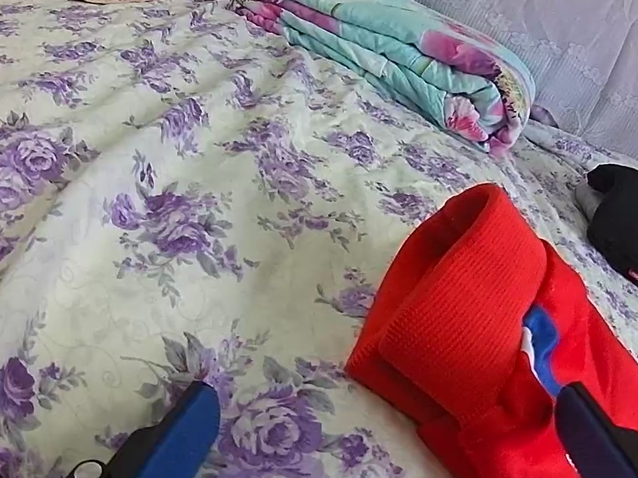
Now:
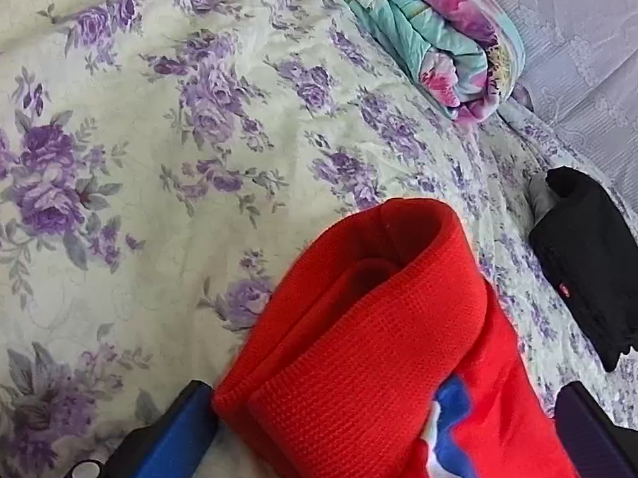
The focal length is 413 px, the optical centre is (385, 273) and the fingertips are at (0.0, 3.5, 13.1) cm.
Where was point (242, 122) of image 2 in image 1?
[313, 182]
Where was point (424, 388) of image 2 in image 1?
[512, 311]
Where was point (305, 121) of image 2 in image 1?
[363, 174]
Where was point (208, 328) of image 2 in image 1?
[328, 316]
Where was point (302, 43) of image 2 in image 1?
[339, 116]
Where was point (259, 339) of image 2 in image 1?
[374, 318]
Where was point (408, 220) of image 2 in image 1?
[464, 206]
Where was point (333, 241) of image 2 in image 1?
[413, 243]
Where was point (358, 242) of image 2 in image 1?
[433, 241]
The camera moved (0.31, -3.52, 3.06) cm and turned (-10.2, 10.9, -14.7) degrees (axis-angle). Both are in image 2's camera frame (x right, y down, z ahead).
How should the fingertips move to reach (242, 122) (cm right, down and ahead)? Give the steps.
Match in image 1: (313, 182)
Lens distortion: too large to triangulate
Estimated depth: about 17.3 cm
Right of the camera: about -6.6 cm
Down from the camera: about -7.0 cm
Offset = (right, down, depth) - fingertips = (-6.6, -7.0, 17.3) - (0.0, 3.5, 13.1) = (-6.6, -10.5, 4.2) cm
If I closed now, would that point be between the fingertips? no
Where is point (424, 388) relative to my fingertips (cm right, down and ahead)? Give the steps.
Match in image 1: (512, 311)
Lens distortion: small
With the camera's turn undone = (512, 311) rotated by (10.2, -10.9, 14.7) degrees = (426, 258)
Disparity in y = 258 - 388 = -130 px
Pixels from centre = 258 - 273 = -15 px
Depth = (focal length * move down - pixels from centre * move ahead) / disparity = (413 * (-3.52) - (-15) * 3.06) / (-130) = (-1453.76 - (-45.9)) / (-130) = -1407.86 / (-130) = 10.8 cm
Right of the camera = (x - centre x) * depth / focal length = (424 - 385) * 10.8 / 413 = 1.0 cm
Down from the camera = (y - centre y) * depth / focal length = (388 - 273) * 10.8 / 413 = 3.0 cm
Offset = (right, down, depth) - fingertips = (1.0, 3.0, 10.8) - (0.0, 3.5, 13.1) = (1.0, -0.5, -2.3) cm
If I closed now, would that point be between the fingertips? yes
